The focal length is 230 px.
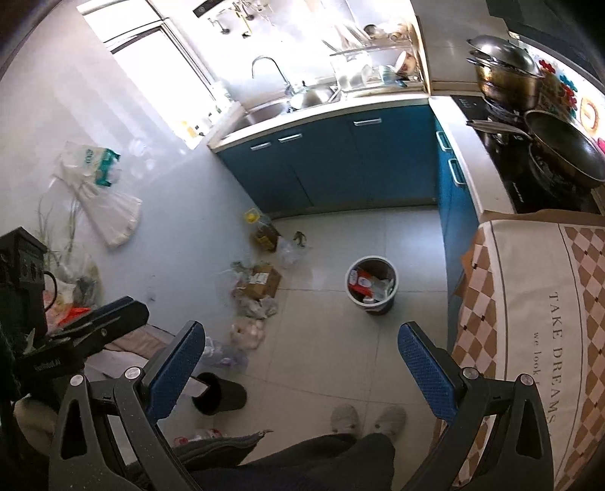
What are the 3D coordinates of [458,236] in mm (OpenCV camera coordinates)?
(580, -68, 736)

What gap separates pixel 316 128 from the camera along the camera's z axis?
3.407 feet

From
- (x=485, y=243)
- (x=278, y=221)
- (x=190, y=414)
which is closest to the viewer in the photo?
(x=485, y=243)

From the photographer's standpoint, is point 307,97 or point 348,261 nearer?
point 307,97

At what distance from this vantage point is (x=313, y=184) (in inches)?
55.21

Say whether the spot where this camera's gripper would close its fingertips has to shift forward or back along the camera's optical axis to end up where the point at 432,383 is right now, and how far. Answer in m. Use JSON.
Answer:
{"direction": "back", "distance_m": 0.052}

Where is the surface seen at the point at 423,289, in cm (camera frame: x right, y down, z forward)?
(63.6, 18.1, 111.4)

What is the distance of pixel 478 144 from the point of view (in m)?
0.506

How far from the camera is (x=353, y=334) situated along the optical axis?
3.782 ft

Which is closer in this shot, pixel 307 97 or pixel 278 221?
pixel 307 97

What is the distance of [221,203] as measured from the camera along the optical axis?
53.01 inches

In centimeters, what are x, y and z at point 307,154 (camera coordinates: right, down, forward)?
(3.0, -54.0, 119.6)

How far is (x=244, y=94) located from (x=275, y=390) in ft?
6.249

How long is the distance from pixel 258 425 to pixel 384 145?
1.635 m

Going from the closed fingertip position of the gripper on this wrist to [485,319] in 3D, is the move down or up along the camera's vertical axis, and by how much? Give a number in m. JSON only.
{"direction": "down", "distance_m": 0.094}

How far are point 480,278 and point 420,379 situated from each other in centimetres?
45.3

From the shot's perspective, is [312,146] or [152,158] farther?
[312,146]

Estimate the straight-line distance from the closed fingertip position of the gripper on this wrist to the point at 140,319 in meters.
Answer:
0.120

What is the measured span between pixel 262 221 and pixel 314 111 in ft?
2.580

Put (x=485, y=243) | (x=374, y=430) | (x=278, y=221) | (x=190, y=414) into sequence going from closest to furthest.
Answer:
(x=485, y=243) → (x=374, y=430) → (x=190, y=414) → (x=278, y=221)

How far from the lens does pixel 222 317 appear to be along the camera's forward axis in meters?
1.303

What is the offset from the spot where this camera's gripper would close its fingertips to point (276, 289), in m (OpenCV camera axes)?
(-0.163, 0.188, 1.356)

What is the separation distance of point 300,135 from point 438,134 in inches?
26.29

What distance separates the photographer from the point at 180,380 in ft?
0.268

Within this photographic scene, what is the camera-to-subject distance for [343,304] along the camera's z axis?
1.263 metres

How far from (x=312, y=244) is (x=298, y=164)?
0.543 meters

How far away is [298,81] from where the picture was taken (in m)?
1.094
